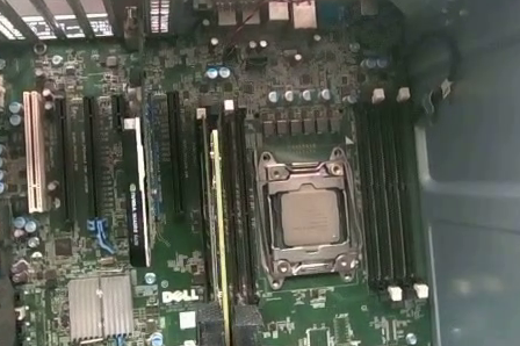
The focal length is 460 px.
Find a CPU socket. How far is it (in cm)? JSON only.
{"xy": [310, 236], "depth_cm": 34.3}
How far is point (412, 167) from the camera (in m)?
0.360
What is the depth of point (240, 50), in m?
0.352
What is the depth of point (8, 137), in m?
0.334
